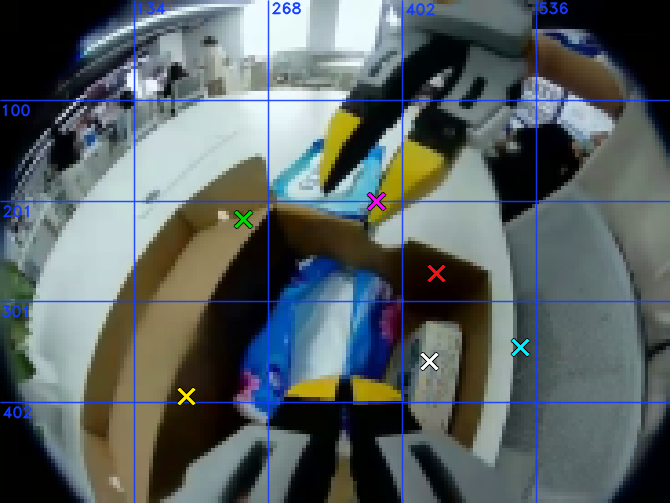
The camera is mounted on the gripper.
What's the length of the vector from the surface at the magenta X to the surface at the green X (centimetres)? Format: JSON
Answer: {"answer_cm": 10.1}
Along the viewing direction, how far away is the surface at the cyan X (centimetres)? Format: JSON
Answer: {"answer_cm": 19.4}
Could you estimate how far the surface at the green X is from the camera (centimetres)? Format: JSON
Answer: {"answer_cm": 14.7}
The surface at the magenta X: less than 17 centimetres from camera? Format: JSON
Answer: {"answer": true}
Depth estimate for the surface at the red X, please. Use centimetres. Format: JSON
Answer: {"answer_cm": 14.0}
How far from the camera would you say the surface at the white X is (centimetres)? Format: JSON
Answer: {"answer_cm": 11.8}
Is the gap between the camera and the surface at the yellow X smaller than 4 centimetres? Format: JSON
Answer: {"answer": false}
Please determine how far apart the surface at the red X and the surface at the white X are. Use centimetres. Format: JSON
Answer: {"answer_cm": 5.9}
